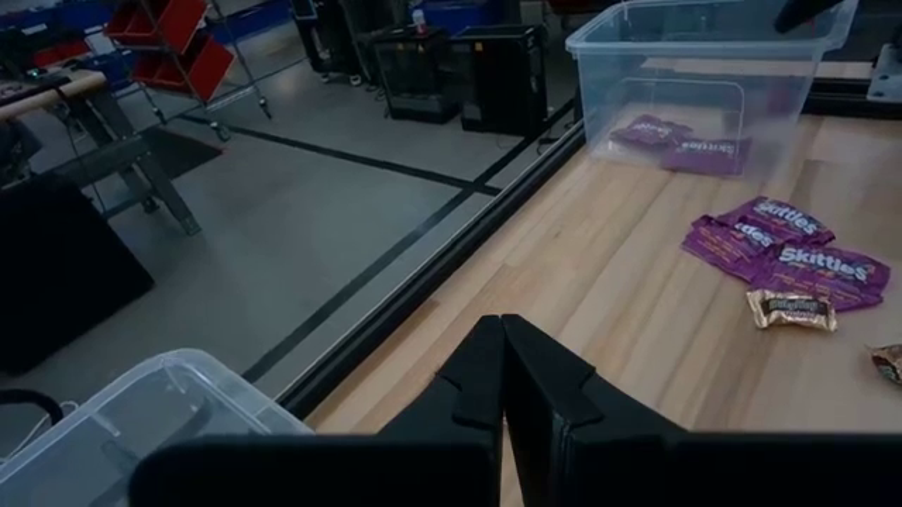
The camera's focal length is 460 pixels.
**Question:** To measure how far the purple candy packet at <727, 245> is from the gripper, holding the tape's zero end at the gripper, which way would the tape run as seen from the camera, left or right? Return JSON.
**Answer:** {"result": "right"}

**Question:** Quick one, camera's view: which side of the purple candy packet at <727, 245> is farther from the gripper, left or right? Return JSON.
**Answer:** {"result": "right"}

